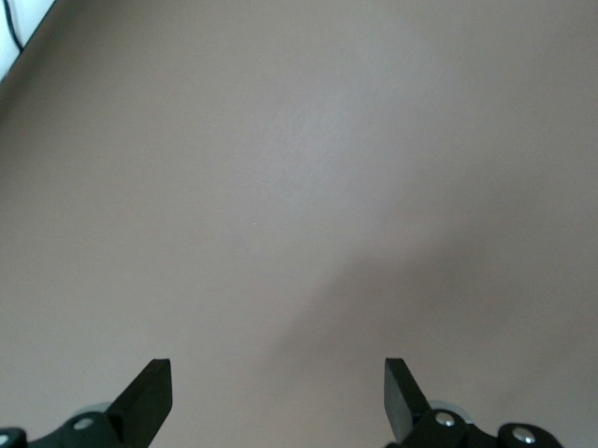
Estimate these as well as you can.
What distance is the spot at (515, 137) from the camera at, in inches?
15.0 inches
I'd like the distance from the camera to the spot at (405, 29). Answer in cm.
38.6 centimetres
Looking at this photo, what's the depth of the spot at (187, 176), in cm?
43.2 centimetres
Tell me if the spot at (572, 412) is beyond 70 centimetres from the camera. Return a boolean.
False
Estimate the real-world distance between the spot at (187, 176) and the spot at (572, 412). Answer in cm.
51.3 centimetres
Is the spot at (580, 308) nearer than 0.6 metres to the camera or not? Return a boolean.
True
